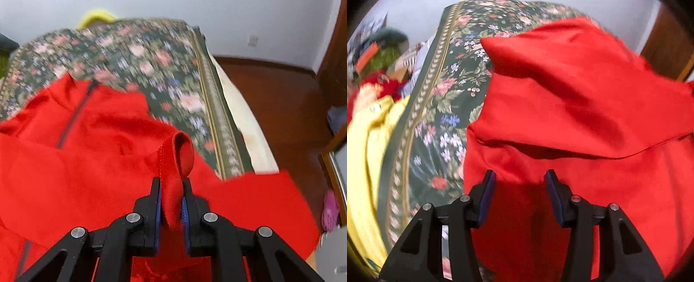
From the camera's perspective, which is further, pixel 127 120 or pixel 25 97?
pixel 25 97

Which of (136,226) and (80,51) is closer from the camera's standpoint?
(136,226)

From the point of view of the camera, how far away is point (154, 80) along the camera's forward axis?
1.270 ft

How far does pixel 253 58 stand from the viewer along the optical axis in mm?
1389

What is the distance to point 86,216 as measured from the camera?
13.3 centimetres

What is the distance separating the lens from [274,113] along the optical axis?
3.495ft

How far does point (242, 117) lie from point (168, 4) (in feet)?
3.742

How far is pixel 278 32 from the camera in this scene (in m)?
1.142

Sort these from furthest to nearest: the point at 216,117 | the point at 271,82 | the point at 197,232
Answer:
the point at 271,82 > the point at 216,117 > the point at 197,232

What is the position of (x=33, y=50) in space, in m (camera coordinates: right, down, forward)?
(-0.512, -0.336, 0.432)

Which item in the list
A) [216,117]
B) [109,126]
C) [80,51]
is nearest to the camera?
[109,126]

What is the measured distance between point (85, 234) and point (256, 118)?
3.738 ft

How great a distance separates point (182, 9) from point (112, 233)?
4.630 ft

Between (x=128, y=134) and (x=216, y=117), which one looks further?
(x=216, y=117)

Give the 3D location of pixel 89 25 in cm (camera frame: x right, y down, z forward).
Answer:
(-63.8, -89.0, 103.2)

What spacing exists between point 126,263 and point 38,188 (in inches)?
6.18

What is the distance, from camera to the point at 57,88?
28.3 cm

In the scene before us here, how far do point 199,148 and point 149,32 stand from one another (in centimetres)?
41.4

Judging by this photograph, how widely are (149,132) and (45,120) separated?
0.192m

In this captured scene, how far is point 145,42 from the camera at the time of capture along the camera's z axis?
0.431 m

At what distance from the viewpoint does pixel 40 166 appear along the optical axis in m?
0.155

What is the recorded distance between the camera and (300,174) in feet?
2.582

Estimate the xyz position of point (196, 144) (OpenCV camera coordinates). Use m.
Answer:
(0.039, 0.007, 0.291)
